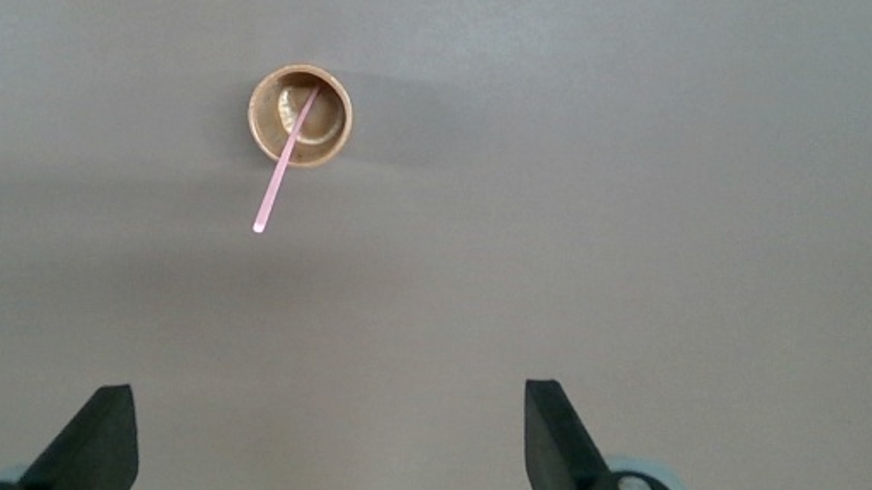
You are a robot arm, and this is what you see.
### in gripper-cam coordinates, is the orange-brown cup an up move or a down move?
up

### What distance is the pale pink chopstick from the robot's fingertips? Give it in m. Number only.
0.383

### gripper pushed 0.2 m where it points... still short of the orange-brown cup? (yes/no)
yes

### Test item: indicate whether the orange-brown cup is located left or right of the gripper.
left

